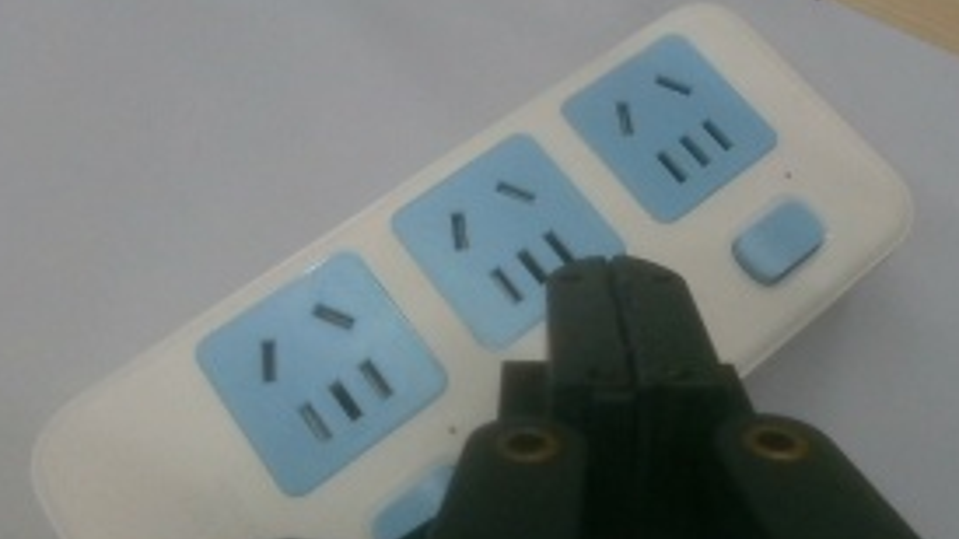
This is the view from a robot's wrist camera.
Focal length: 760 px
Rotating the picture 90 degrees counterclockwise, which would sit farther left, the small blue switch button at <782, 239> or the power strip?
(A) the power strip (B) the small blue switch button
B
Picture a shutter sliding up over the image from the bottom. Which gets covered first: the power strip or the small blue switch button at <782, 239>?
(A) the power strip (B) the small blue switch button
A
Quick one: tapping the power strip to move it nearer the small blue switch button at <782, 239>. right or left side, as seen in the image?
(A) left (B) right
A
Is more or less of the power strip found on the photo's right half than on its left half?
(A) more (B) less
B
